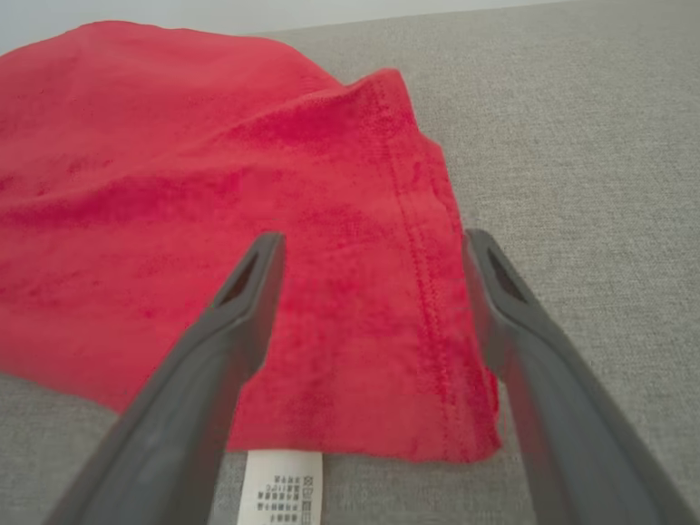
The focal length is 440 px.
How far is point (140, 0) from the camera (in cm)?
58.8
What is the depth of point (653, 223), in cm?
18.7
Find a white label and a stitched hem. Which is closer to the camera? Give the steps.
White label: pixel (281, 488), depth ≈ 13.4 cm
Stitched hem: pixel (425, 279), depth ≈ 17.0 cm
Compare the depths: 13.4 < 17.0
Answer: white label
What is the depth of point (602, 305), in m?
0.164
